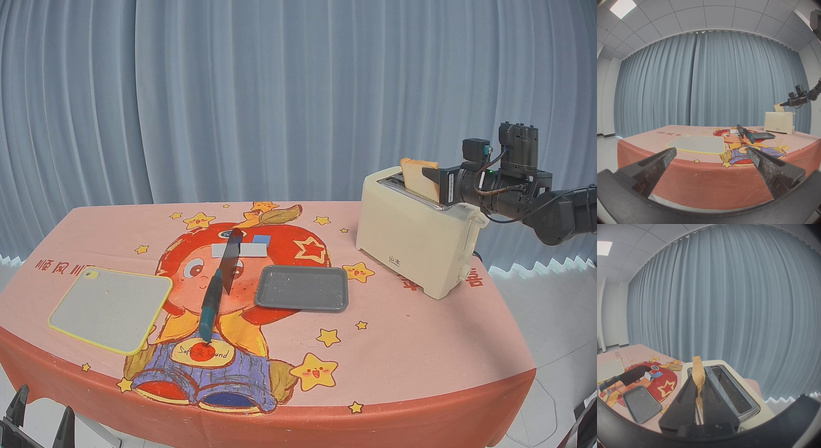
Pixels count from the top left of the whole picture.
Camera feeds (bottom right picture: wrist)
the bread @ (697, 375) distance from lens: 7.1 centimetres
camera distance point (749, 341) minus point (633, 364): 47.2 centimetres
point (720, 318) distance from viewpoint: 85.2 centimetres
line length point (675, 319) to the bread @ (697, 375): 115.0 centimetres
depth of point (668, 326): 111.7 centimetres
